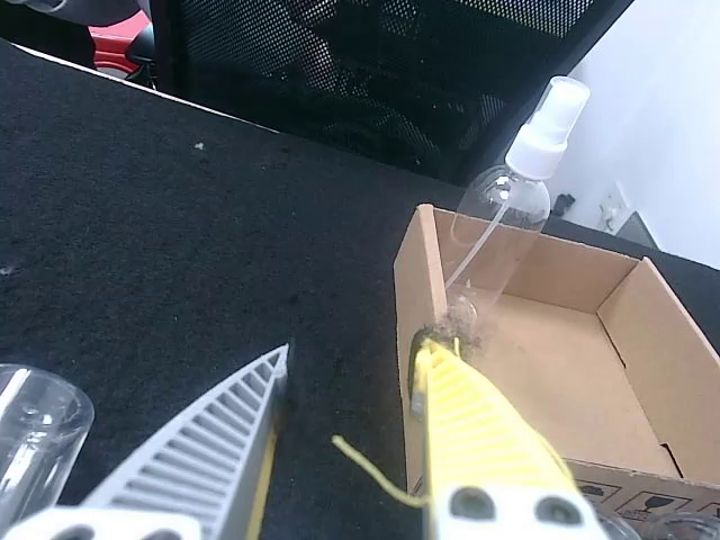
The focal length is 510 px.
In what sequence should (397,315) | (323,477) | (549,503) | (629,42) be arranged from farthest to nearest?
(629,42), (397,315), (323,477), (549,503)

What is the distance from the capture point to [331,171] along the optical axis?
0.41m

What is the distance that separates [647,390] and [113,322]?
11.62 inches

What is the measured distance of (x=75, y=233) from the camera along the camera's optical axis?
0.29 metres

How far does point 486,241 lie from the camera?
0.26 meters

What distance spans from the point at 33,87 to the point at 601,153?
156.8 centimetres

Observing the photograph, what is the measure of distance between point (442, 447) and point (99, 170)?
1.041 feet

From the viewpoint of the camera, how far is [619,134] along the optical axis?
1493mm

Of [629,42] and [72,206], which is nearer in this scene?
[72,206]

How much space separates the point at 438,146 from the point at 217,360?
17.70 inches

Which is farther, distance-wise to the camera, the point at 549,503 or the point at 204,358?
the point at 204,358

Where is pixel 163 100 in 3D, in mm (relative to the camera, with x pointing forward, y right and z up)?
(422, -152, 133)

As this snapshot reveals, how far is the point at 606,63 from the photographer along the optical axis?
5.335ft

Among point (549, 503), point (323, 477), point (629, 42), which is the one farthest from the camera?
point (629, 42)

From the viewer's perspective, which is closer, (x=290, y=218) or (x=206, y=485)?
(x=206, y=485)

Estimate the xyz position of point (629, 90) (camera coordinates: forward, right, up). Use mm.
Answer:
(1480, 811, 495)

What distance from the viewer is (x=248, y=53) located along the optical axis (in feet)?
1.96

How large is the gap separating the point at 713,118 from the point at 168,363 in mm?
1312

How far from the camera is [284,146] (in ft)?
1.38

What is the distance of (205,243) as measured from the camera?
12.28 inches

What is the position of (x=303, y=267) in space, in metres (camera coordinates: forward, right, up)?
(0.319, -0.028, -0.003)

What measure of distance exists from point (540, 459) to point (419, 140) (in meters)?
0.56

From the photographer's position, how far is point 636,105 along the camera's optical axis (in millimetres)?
1436
